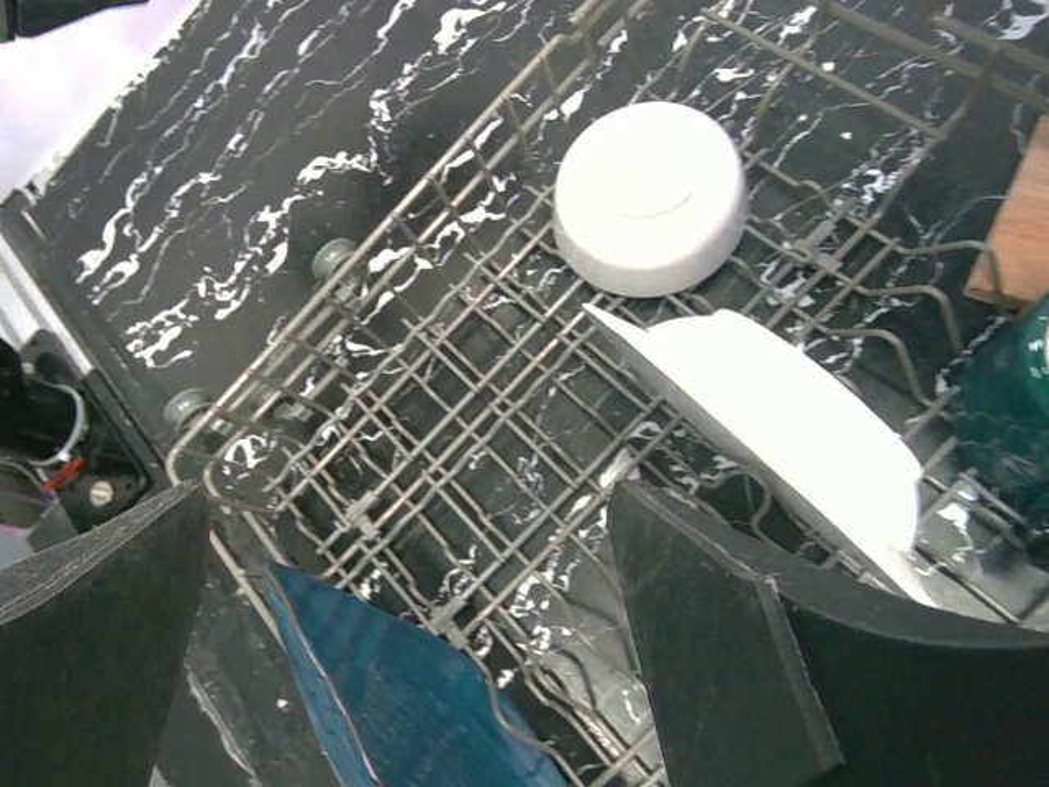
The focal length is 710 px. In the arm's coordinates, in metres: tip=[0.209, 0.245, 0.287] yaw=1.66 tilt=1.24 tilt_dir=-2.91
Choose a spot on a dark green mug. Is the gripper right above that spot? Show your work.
Dark green mug: at (1035, 397)
Spot straight below the gripper: (596, 586)
Gap right in the image ≈ 0.182 m
Gap up in the image ≈ 0.056 m
Image right, in the arm's axes = (cos(yaw), sin(yaw)) = (cos(1.66), sin(1.66)) = (-0.089, 0.996)
Image up, in the arm's axes = (-sin(yaw), cos(yaw)) = (-0.996, -0.089)
Move = gap right × image right + gap up × image up = 0.182 × (-0.089, 0.996) + 0.056 × (-0.996, -0.089) = (-0.072, 0.176) m
Target = tip + move = (0.209, 0.245) + (-0.072, 0.176) = (0.137, 0.421) m
Length of the move = √((-0.072)² + 0.176²) = 0.190 m
Lined up (within 0.02 m)? 0.190 ≥ 0.02, so no
